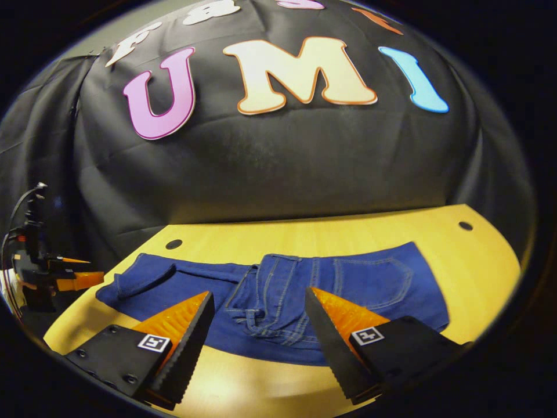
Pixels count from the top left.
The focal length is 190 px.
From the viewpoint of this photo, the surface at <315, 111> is 15.8 inches away.
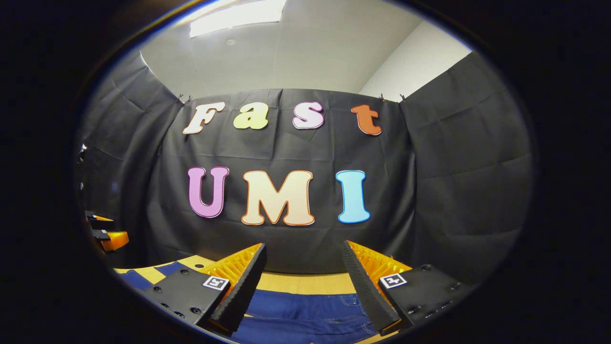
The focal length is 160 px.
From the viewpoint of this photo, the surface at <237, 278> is 2.9 inches away.
